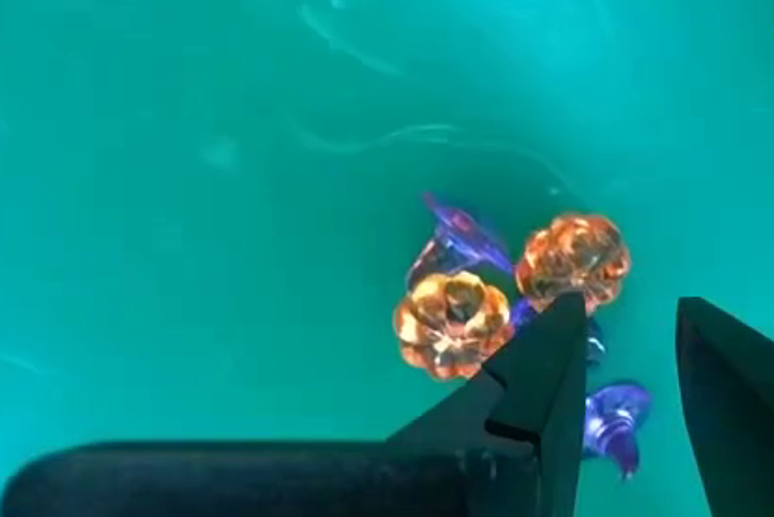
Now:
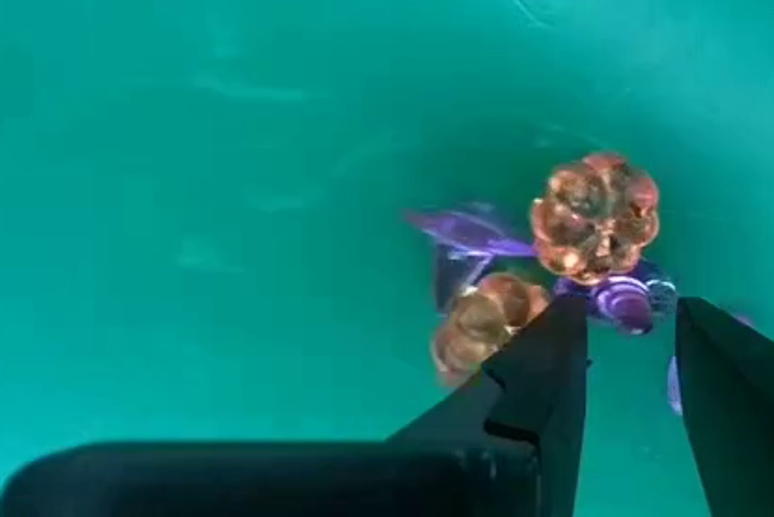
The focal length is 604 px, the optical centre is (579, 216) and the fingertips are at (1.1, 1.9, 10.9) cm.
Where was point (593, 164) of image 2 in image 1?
[590, 222]
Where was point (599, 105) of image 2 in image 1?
[604, 181]
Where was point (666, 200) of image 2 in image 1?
[634, 270]
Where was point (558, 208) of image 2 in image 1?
[551, 245]
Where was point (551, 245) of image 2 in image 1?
[533, 271]
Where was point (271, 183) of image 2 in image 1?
[321, 125]
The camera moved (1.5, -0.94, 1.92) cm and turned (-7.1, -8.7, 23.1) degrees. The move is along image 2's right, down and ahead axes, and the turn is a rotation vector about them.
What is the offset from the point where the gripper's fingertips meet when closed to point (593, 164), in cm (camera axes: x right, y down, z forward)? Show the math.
Same point in image 1: (590, 222)
Lens distortion: small
Corrected for the turn = (590, 222) rotated by (7.1, 8.7, -23.1) degrees = (667, 125)
Shift in x = 667 - 593 = 74 px
Pixels from centre = 667 - 579 = 88 px
Depth = (focal length · move right - pixels from centre · move ahead) / shift = (604 · 1.5 - 88 · 1.92) / 74 = (906 - 168.96) / 74 = 737.04 / 74 = 10.0 cm
Right of the camera = (x - centre x) · depth / focal length = (593 - 579) · 10.0 / 604 = 0.2 cm
Down from the camera = (y - centre y) · depth / focal length = (164 - 216) · 10.0 / 604 = -0.9 cm
Offset = (right, down, depth) - fingertips = (0.2, -0.9, 10.0) - (1.1, 1.9, 10.9) = (-0.9, -2.8, -0.9) cm
Between the fingers? no
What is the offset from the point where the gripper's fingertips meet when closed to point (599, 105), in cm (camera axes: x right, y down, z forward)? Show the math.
Same point in image 1: (604, 181)
Lens distortion: small
Corrected for the turn = (604, 181) rotated by (7.1, 8.7, -23.1) degrees = (664, 80)
Shift in x = 664 - 599 = 65 px
Pixels from centre = 664 - 579 = 85 px
Depth = (focal length · move right - pixels from centre · move ahead) / shift = (604 · 1.5 - 85 · 1.92) / 65 = (906 - 163.2) / 65 = 742.8 / 65 = 11.4 cm
Right of the camera = (x - centre x) · depth / focal length = (599 - 579) · 11.4 / 604 = 0.4 cm
Down from the camera = (y - centre y) · depth / focal length = (105 - 216) · 11.4 / 604 = -2.1 cm
Offset = (right, down, depth) - fingertips = (0.4, -2.1, 11.4) - (1.1, 1.9, 10.9) = (-0.7, -4.0, 0.5) cm
Between the fingers? no
